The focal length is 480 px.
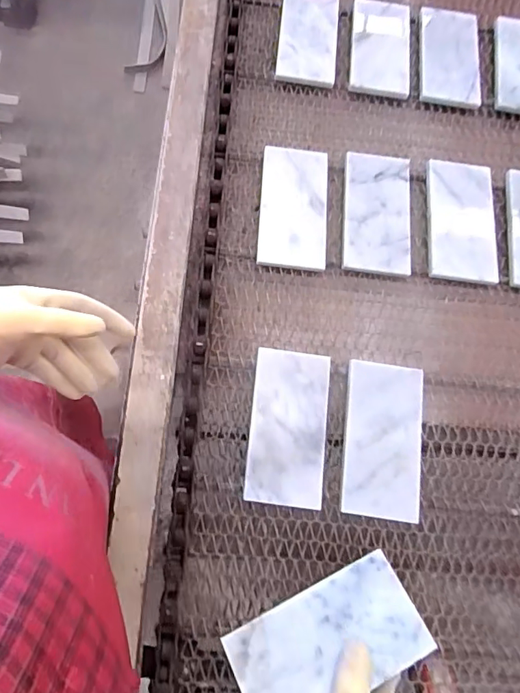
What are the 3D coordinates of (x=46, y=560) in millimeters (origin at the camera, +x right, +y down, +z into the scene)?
(-110, 108, 246)

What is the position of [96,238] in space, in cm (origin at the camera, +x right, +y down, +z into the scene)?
(-53.0, -35.3, 147.4)

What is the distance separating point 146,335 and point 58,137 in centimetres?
139.5

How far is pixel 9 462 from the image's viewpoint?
0.944 feet

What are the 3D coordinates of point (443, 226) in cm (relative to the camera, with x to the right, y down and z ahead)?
(22.4, -15.5, 62.7)

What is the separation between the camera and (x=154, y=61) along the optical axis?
63.60 inches

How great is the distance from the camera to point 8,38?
5.132ft

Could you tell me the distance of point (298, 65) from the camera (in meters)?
0.634

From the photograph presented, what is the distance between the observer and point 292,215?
57.5 centimetres

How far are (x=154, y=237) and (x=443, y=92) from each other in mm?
454

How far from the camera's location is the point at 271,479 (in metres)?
0.529

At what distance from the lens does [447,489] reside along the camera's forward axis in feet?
1.884

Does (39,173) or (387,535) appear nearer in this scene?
(387,535)

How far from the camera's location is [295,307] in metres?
0.589

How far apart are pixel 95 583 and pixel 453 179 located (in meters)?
0.612

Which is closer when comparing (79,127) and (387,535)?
(387,535)

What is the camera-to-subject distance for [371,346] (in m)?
0.592

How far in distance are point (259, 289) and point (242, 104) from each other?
0.864 feet

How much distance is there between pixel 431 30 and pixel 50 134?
1.332 meters

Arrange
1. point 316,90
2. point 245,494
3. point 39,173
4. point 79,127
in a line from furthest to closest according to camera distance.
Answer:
point 79,127 → point 39,173 → point 316,90 → point 245,494

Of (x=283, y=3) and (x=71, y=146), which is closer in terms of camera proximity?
(x=283, y=3)

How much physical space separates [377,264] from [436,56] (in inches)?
13.69

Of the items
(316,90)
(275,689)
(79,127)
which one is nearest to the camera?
(275,689)
